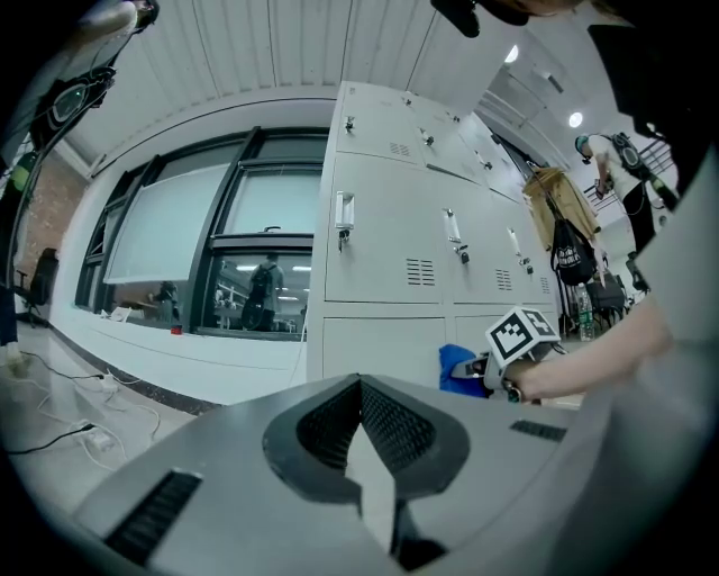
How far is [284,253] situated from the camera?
1168mm

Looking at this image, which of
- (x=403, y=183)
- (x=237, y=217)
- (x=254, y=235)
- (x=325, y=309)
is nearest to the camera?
(x=325, y=309)

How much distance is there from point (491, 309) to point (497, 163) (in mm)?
809

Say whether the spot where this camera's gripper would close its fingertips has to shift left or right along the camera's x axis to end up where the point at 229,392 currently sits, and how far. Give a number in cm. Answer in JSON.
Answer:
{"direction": "left", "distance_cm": 57.5}

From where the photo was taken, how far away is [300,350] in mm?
662

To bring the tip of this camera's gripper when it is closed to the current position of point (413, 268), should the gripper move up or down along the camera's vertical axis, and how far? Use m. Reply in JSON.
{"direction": "up", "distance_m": 0.103}

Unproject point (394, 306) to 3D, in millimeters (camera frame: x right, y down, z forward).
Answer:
(75, 33, 345)

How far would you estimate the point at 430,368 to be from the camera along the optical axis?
12.82 inches

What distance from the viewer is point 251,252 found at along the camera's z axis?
112.2cm

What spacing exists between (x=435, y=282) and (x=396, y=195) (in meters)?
0.254

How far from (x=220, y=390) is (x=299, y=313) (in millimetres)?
641

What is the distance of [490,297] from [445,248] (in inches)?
7.27

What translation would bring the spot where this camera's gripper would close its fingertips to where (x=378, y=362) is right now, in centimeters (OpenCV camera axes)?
(3.0, 8.7, 20.4)

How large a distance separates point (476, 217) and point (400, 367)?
50.2cm

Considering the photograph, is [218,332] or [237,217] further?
[237,217]

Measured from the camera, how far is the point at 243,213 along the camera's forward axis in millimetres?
1168

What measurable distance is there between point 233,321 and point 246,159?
1589mm

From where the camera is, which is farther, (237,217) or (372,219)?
(237,217)

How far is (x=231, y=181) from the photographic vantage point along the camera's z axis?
114.3cm

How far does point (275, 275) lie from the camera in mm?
1129

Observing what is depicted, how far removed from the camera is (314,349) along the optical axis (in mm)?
303

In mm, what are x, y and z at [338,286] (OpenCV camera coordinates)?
(-39, -8, 337)

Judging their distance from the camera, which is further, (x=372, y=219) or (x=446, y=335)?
(x=372, y=219)

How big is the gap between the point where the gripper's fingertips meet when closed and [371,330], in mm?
219

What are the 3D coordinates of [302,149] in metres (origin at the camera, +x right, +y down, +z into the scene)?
(-0.609, -1.550, 1.499)

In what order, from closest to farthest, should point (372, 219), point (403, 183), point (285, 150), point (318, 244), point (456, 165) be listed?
point (318, 244)
point (372, 219)
point (403, 183)
point (456, 165)
point (285, 150)

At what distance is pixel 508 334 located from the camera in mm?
193
